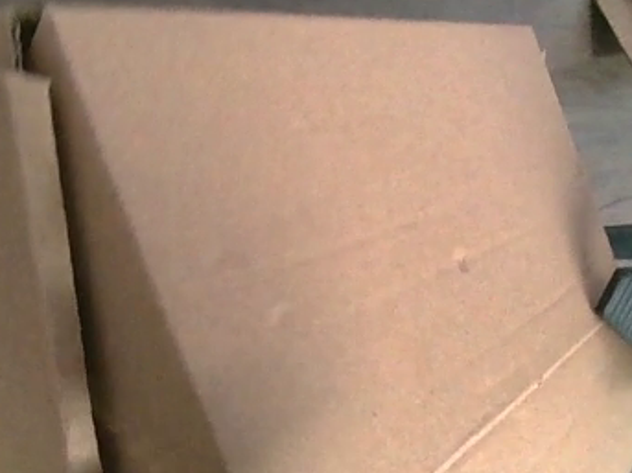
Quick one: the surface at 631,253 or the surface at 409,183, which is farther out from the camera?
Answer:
The surface at 631,253.
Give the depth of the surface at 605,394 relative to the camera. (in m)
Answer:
~0.199 m.
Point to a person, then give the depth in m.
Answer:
I can't find the person in this picture.
